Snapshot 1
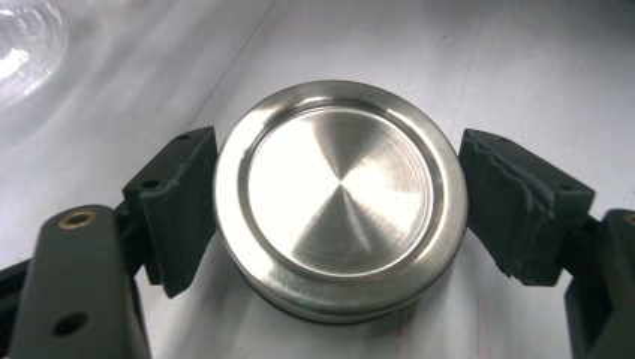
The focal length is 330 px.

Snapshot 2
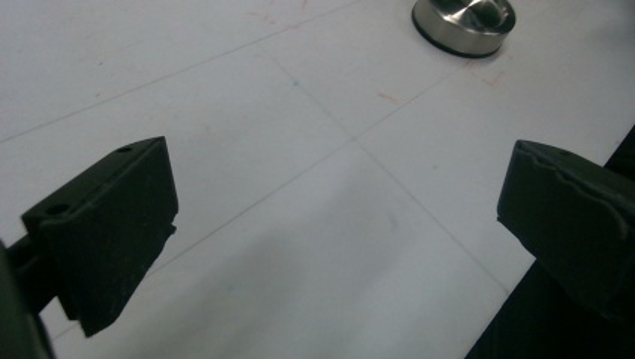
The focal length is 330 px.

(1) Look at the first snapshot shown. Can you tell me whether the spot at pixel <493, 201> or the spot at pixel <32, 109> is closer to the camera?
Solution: The spot at pixel <493, 201>
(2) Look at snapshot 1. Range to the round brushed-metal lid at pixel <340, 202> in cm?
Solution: 8.3 centimetres
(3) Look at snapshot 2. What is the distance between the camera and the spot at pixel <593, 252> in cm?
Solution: 6.2 centimetres
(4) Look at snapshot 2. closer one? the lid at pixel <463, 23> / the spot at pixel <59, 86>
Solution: The spot at pixel <59, 86>
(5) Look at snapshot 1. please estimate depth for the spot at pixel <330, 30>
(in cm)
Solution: 14.3 centimetres
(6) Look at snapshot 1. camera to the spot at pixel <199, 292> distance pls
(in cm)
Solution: 9.7 centimetres
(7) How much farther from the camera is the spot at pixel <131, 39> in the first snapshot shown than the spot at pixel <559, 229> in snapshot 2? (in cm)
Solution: 6.9 centimetres
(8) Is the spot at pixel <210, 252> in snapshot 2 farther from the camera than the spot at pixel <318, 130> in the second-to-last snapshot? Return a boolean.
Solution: True
